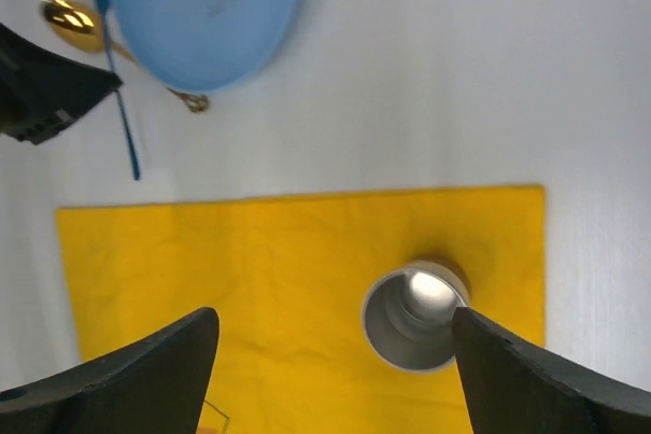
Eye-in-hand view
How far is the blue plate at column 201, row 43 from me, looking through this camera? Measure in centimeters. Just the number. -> 39.6
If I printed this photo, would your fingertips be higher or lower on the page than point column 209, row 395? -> higher
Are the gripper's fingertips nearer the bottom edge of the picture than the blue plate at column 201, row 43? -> yes
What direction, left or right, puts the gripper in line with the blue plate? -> left
